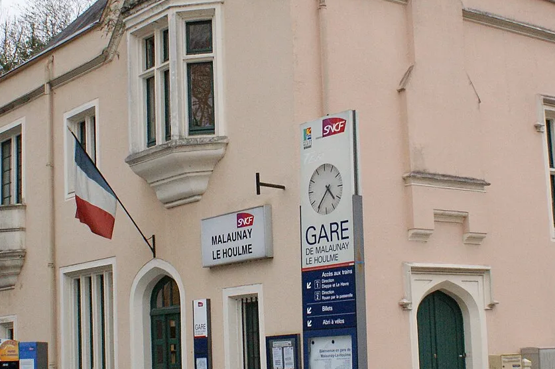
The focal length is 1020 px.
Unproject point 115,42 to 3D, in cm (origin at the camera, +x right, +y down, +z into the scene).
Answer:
(-297, -261, 1865)

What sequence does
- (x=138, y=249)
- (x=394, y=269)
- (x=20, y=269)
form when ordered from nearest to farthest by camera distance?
(x=394, y=269) → (x=138, y=249) → (x=20, y=269)

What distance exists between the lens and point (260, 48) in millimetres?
15292

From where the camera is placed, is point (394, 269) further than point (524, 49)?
No

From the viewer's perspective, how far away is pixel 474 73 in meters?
16.9

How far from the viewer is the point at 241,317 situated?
1565cm

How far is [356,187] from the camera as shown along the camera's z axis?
37.6ft

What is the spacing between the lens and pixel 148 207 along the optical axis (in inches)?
694

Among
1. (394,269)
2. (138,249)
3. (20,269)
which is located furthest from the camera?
(20,269)

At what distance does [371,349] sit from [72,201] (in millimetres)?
8283

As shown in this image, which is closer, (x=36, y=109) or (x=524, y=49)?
(x=524, y=49)

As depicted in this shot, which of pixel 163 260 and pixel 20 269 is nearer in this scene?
pixel 163 260

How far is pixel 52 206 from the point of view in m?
20.6

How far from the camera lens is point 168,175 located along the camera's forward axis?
16409 millimetres

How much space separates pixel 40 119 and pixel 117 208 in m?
4.22

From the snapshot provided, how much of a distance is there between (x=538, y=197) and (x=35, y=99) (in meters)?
10.7

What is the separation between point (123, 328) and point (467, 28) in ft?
26.2

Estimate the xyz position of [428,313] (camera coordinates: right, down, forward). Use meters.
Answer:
(2.28, 1.96, 15.41)

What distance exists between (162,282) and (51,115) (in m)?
5.20

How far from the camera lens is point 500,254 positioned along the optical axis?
16.4 m

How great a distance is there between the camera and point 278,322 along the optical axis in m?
14.6

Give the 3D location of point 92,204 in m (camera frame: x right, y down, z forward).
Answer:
(-3.18, 0.34, 17.46)

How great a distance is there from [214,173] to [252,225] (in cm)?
150
